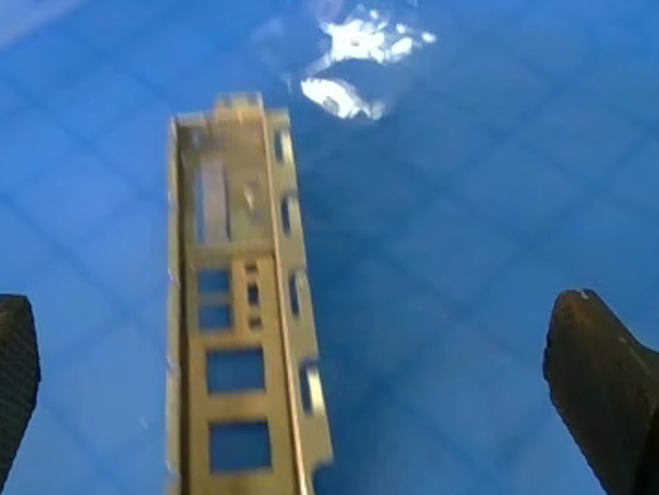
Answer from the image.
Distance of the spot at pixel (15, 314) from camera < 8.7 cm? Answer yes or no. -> No.
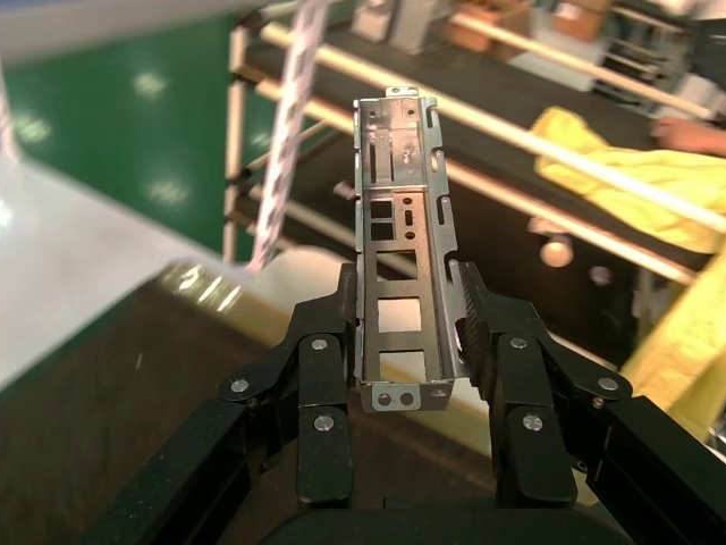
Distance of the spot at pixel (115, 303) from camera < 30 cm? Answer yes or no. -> No.
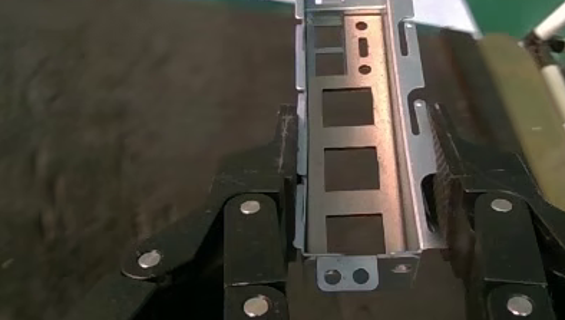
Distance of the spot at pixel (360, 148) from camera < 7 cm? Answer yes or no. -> No.
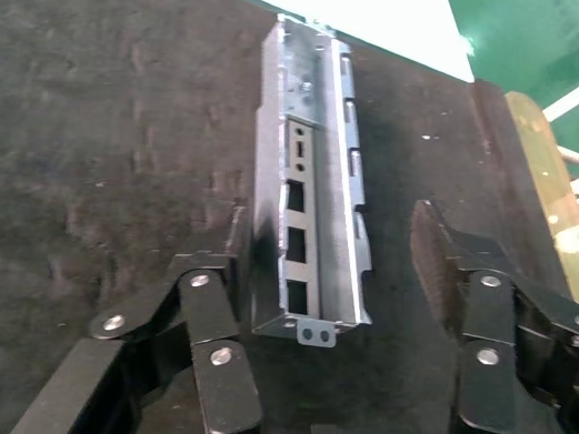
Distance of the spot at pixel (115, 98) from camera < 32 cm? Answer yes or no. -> Yes.
